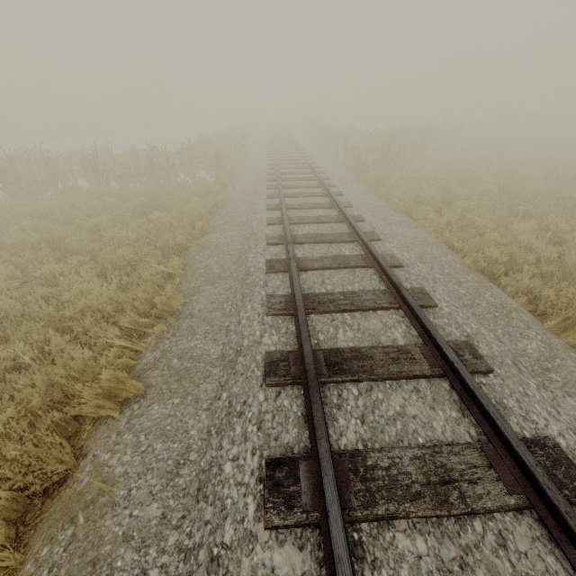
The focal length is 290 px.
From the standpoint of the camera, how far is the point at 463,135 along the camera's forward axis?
88.1 feet

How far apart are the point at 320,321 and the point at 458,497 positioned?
2.28 m

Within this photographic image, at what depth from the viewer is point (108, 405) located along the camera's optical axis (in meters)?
3.14

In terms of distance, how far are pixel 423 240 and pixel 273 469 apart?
598 cm

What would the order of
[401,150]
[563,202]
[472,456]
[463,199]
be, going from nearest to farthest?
[472,456] < [563,202] < [463,199] < [401,150]

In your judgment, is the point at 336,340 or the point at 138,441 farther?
the point at 336,340

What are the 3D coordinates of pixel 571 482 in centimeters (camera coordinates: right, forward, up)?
(216, 220, -149)

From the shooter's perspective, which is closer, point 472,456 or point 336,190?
point 472,456

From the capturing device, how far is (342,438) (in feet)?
8.46

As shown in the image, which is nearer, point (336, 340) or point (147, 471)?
point (147, 471)

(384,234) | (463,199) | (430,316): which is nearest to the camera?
(430,316)

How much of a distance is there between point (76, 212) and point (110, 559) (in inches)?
389

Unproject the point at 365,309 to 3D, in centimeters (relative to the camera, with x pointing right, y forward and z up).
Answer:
(112, 413, -30)

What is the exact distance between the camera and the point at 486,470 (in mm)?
2285

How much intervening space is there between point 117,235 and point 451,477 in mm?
7727

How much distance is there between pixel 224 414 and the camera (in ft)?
9.46

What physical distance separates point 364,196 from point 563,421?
8.38m

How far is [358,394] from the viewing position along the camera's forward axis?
9.73ft

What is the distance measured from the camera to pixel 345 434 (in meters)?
2.61
